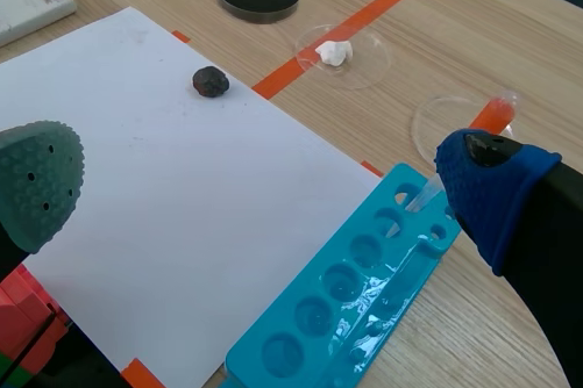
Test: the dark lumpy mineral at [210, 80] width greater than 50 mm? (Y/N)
N.
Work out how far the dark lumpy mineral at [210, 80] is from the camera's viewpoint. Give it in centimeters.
The camera is 37.2 cm from the dark lumpy mineral at [210, 80].
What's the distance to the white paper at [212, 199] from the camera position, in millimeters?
I'd estimate 321 mm.
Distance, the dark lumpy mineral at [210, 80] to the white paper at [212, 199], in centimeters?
I get 10.3 cm.
